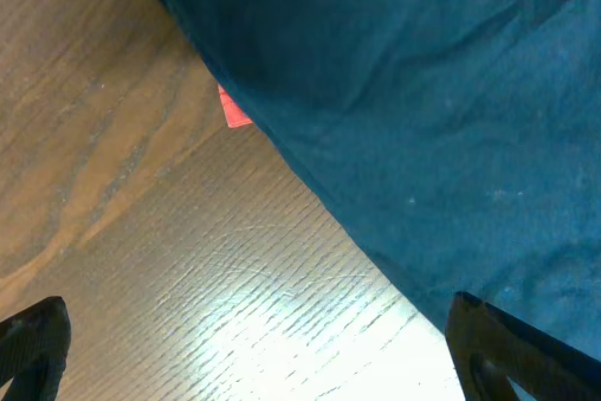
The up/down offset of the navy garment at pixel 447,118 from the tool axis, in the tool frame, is 1.9 cm up.
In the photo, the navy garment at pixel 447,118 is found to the right of the gripper.
